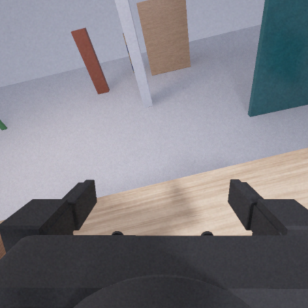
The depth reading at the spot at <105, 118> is 6.5 ft.
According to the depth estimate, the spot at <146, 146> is 4.7 ft from the camera.
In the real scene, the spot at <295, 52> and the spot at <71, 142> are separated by 6.3 ft, point to point.
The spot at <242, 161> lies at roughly 3.7 ft from the camera.
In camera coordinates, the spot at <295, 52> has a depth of 3.7 ft.
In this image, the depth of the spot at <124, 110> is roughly 6.7 ft.
